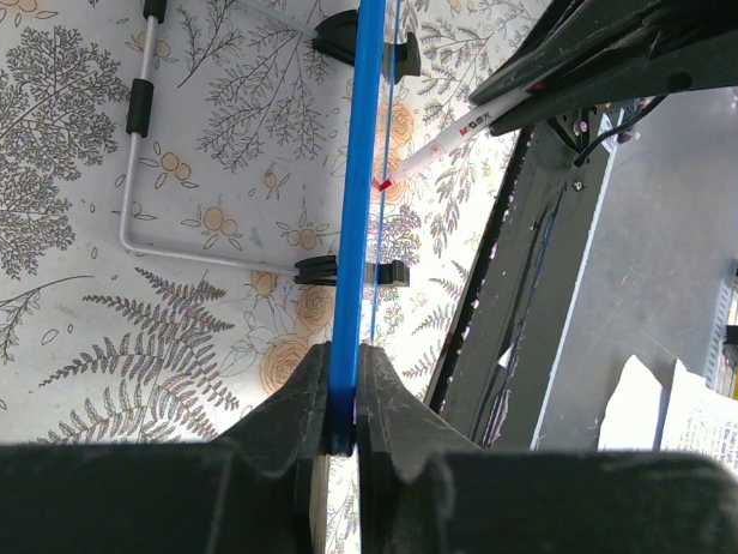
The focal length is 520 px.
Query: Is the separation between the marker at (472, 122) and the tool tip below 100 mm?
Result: no
